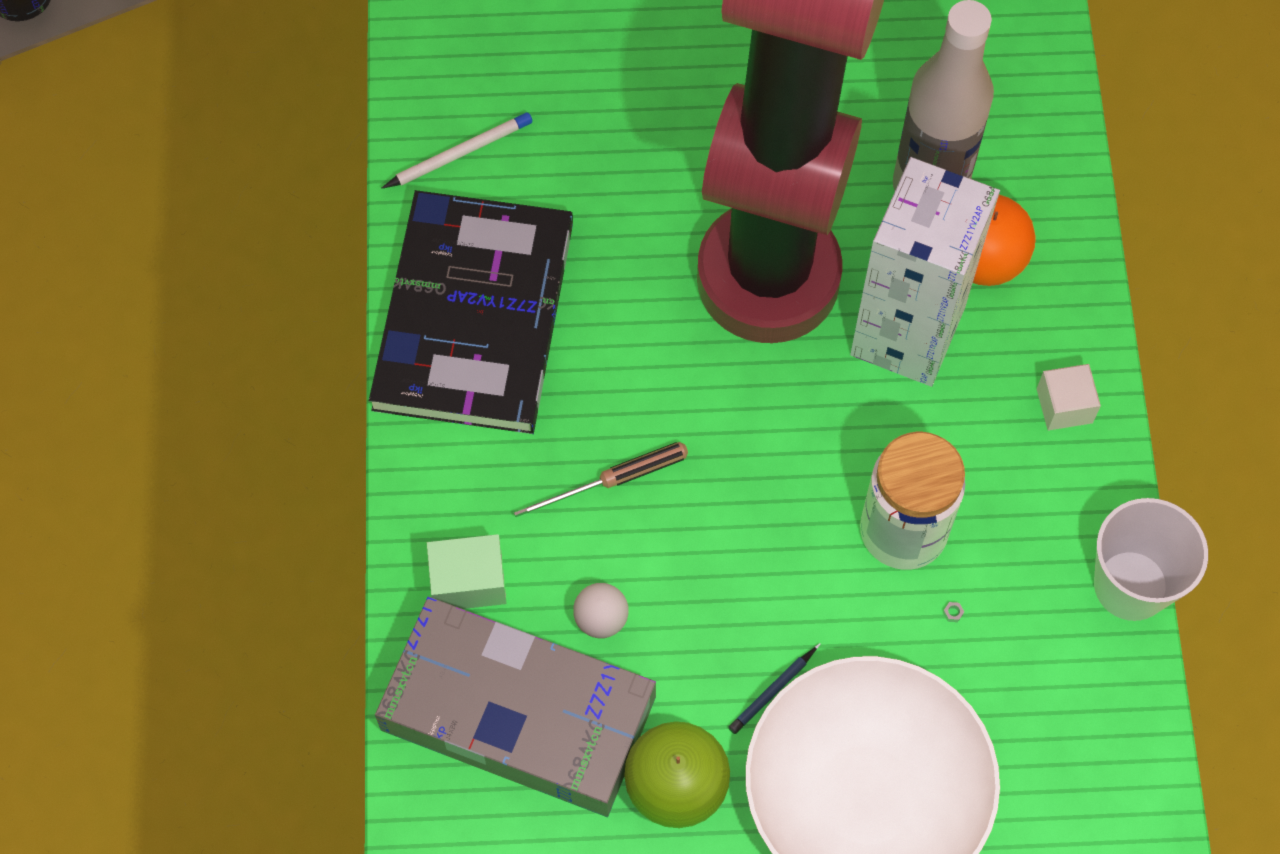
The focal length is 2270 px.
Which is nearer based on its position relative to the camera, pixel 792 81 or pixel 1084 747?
pixel 792 81

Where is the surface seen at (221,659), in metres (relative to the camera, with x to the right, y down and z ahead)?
(-0.438, 0.244, 2.377)

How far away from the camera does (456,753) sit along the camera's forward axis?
1589 millimetres

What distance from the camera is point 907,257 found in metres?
1.562

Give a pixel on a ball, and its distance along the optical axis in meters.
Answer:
(600, 610), 1.610 meters

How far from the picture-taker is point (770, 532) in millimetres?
1675

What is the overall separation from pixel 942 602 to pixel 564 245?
39.7 cm

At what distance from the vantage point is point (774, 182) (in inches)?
61.03

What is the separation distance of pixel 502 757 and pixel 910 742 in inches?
11.38

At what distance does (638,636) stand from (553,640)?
62 mm

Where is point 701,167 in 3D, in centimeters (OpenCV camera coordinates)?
(4.9, -20.6, 179.7)

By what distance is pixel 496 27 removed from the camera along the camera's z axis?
184.9 cm

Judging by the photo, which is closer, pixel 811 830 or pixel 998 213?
pixel 811 830

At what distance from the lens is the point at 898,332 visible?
1665mm

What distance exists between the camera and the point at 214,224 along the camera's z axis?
258.1cm

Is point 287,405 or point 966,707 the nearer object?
point 966,707

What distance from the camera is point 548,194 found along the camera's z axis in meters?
1.788

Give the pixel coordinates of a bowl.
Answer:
(872, 764)

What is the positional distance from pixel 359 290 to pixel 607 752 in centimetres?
109.2
